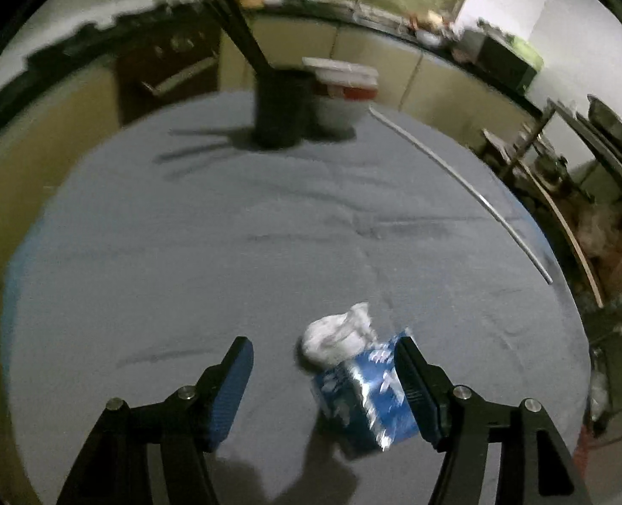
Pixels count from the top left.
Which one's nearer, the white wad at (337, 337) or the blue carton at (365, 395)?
The blue carton
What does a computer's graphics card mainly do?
It renders images for display.
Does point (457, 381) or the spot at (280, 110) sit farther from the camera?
The spot at (280, 110)
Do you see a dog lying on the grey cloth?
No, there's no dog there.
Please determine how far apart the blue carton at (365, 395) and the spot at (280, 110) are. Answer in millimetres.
301 mm
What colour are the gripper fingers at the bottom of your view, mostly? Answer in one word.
Black
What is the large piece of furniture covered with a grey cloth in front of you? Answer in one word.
Table
